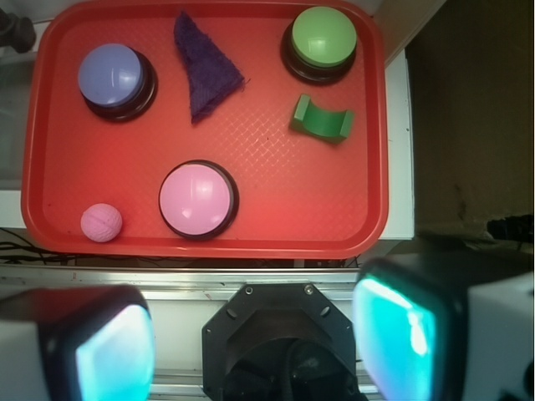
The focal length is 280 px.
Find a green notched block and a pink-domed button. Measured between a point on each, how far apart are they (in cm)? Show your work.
Green notched block: at (321, 118), depth ≈ 29.5 cm
Pink-domed button: at (198, 200), depth ≈ 27.4 cm
Gap in the image plane ≈ 15.6 cm
Depth gap = 29.5 - 27.4 = 2.1 cm
Straight-line distance = sqrt(gap in the image plane^2 + depth gap^2) = sqrt(15.6^2 + 2.1^2) = 15.7 cm
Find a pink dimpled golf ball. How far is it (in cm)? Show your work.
Position in the image: (102, 222)
Edges: (83, 213), (119, 232)
Apparent size = sqrt((119 - 83)^2 + (232 - 213)^2) = 41 px
Actual size ≈ 4.0 cm
Distance = focal length * actual size / apparent size = 280 * 4.0 / 41 = 27.3 cm
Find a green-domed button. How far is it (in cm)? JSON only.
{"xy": [323, 40], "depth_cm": 28.6}
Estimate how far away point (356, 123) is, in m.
0.313
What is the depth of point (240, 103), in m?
0.310
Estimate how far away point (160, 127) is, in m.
0.307
